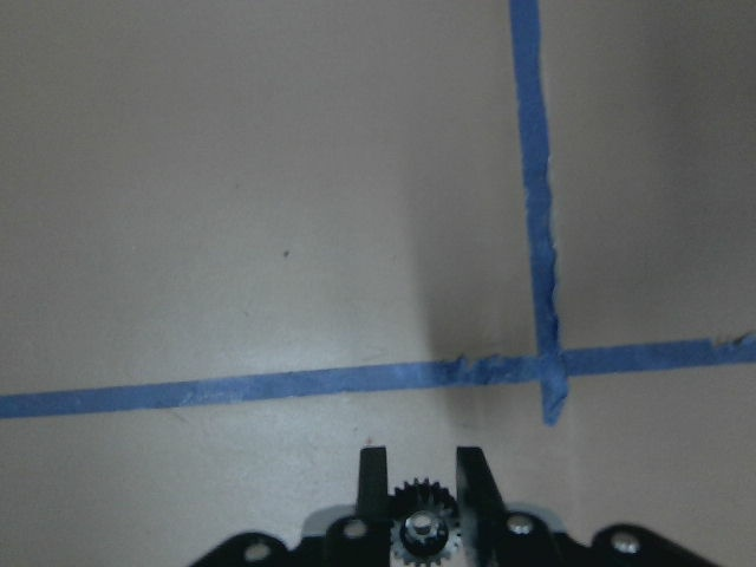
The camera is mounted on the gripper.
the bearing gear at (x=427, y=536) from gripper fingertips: 17mm
